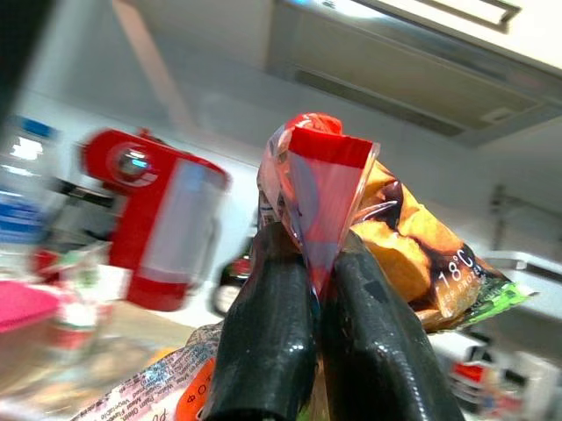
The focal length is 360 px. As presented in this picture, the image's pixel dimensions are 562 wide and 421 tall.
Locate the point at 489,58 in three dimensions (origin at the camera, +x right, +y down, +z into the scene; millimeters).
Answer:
(318, -223, 542)

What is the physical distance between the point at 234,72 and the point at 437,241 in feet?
2.675

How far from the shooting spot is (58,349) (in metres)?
0.280

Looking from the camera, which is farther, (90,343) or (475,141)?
(475,141)

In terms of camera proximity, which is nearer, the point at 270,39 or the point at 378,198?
the point at 378,198

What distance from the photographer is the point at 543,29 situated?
0.509m

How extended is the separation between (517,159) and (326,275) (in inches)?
37.45

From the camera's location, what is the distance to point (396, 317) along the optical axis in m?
0.060

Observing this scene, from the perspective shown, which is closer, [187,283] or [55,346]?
[55,346]

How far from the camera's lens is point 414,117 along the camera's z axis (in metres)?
0.827

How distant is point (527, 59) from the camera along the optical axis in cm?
52.7

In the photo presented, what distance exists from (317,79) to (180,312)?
1.857 ft

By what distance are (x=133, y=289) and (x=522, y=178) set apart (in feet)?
2.933

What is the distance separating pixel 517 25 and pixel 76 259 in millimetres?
637

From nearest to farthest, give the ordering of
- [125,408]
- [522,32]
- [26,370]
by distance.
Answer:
1. [125,408]
2. [26,370]
3. [522,32]

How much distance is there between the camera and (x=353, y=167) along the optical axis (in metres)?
0.070

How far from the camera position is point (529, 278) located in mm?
722

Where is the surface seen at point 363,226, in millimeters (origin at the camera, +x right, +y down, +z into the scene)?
(25, 7, 108)

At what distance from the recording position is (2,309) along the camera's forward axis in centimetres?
24.6

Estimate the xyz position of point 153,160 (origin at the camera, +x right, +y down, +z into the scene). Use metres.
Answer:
(-0.210, -0.071, 0.584)

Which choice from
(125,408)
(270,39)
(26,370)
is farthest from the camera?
(270,39)

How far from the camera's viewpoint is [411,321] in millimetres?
62

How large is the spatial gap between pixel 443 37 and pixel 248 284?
0.582 m
